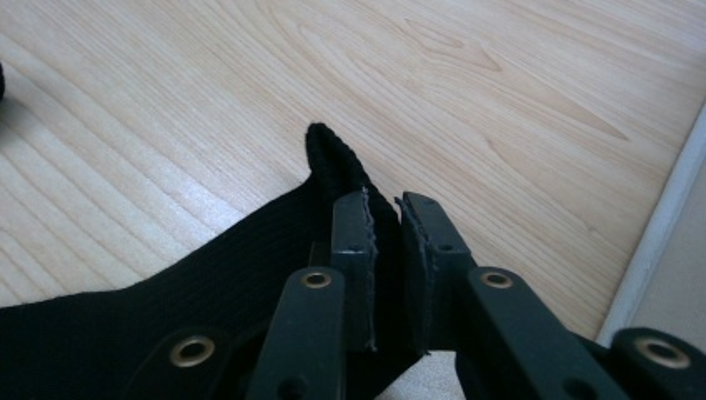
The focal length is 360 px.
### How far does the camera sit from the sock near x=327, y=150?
13.5 centimetres

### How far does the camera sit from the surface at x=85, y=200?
13.4 centimetres

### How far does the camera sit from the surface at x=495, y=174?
16.0 centimetres

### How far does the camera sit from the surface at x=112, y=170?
14.1 centimetres

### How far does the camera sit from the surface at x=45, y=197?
13.3 centimetres

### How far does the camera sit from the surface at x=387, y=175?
15.3 centimetres

